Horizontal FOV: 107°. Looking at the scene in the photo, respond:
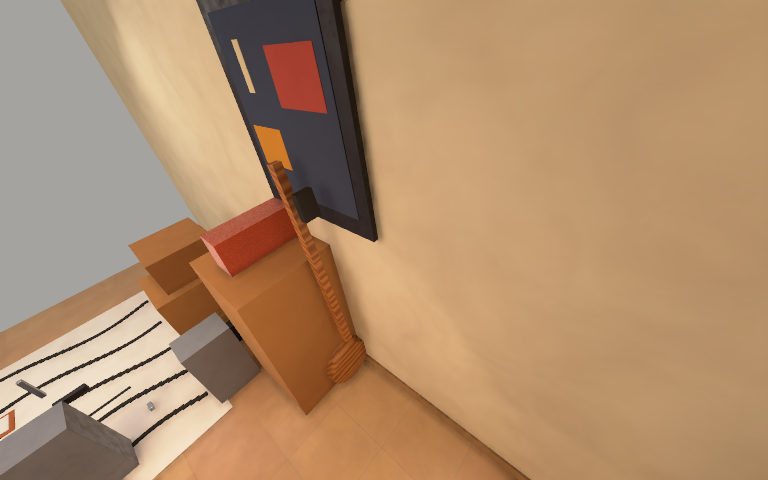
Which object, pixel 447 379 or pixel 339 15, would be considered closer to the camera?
pixel 339 15

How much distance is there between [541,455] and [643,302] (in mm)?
1153

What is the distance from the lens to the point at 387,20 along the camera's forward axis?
30.02 inches

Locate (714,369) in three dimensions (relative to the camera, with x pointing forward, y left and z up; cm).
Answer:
(69.1, -79.2, -31.0)

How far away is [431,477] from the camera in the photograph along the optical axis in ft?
5.802

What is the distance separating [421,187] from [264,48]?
79.0 centimetres

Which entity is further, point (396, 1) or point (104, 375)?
point (104, 375)

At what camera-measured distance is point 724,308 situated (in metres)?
0.614

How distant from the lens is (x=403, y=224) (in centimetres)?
117.0

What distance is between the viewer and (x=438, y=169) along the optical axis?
0.910 m

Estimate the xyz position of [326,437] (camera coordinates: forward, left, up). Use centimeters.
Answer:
(200.6, 40.0, -137.3)

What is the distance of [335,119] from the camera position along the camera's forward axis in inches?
40.72

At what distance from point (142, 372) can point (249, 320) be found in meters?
1.980

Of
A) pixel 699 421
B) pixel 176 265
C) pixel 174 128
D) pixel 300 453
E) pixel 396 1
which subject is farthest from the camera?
pixel 174 128

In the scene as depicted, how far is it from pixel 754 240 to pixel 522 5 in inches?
24.30

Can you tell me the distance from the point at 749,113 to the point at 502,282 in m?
0.656

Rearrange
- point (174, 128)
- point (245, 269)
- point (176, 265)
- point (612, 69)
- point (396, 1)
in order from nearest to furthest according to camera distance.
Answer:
point (612, 69)
point (396, 1)
point (245, 269)
point (176, 265)
point (174, 128)

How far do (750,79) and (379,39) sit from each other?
74.8 cm

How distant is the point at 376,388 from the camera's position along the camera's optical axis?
2232 mm

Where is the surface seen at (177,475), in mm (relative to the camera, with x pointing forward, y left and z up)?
(1931, 1382, -1576)

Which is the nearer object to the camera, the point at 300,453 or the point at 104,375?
the point at 300,453

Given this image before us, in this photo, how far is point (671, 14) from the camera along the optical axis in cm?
45.6

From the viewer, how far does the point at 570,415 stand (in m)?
1.121
